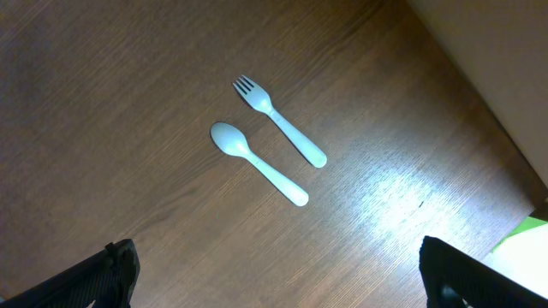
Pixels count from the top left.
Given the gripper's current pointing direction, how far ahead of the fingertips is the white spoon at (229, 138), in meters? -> 0.256 m
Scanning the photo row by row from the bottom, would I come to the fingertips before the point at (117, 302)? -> no
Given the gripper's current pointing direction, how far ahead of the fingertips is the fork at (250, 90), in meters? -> 0.282 m
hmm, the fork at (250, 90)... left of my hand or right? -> left
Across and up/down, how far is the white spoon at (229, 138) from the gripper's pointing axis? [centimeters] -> left 5.6 cm / down 5.8 cm
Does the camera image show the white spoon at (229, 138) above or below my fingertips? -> above
